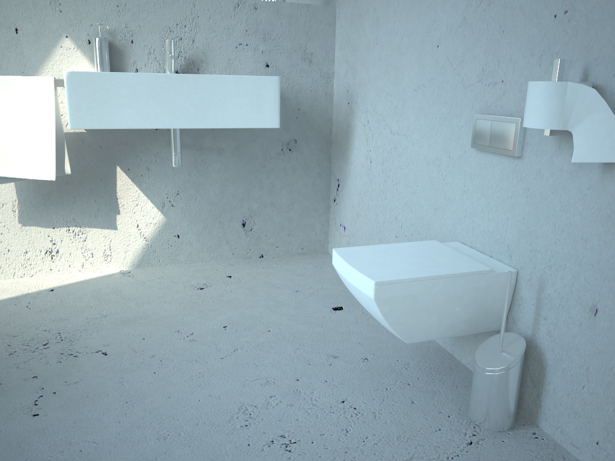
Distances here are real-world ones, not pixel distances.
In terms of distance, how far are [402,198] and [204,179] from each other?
0.99 metres

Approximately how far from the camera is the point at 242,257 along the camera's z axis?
2.70 metres

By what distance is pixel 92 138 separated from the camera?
7.65ft

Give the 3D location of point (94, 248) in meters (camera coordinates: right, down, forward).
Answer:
(-0.98, 0.08, 2.45)

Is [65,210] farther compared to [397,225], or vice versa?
[65,210]

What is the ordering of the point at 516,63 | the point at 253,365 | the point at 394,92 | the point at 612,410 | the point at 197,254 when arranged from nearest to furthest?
the point at 612,410, the point at 516,63, the point at 253,365, the point at 394,92, the point at 197,254

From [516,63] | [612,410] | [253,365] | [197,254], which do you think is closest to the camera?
[612,410]

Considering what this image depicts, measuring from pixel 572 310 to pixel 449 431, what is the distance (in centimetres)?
44

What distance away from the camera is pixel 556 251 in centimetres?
132

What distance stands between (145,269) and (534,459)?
184 cm

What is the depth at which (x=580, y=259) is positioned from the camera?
1.25 metres

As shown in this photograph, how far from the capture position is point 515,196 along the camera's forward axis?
4.75 ft

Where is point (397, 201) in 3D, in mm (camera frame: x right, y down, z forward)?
(353, -111, 2078)

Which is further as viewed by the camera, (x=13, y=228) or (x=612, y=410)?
(x=13, y=228)

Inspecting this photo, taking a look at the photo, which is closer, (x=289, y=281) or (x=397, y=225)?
(x=397, y=225)

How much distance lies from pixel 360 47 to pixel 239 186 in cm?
86

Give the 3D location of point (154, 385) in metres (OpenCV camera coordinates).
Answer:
(-0.45, 0.46, 1.57)

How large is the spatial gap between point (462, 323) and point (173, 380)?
2.83 feet

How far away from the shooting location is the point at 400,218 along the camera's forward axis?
2066mm

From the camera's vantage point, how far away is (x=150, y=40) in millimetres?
2304

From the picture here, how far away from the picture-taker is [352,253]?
1534 millimetres

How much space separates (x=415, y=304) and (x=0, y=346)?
4.53 ft

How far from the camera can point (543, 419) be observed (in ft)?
4.60
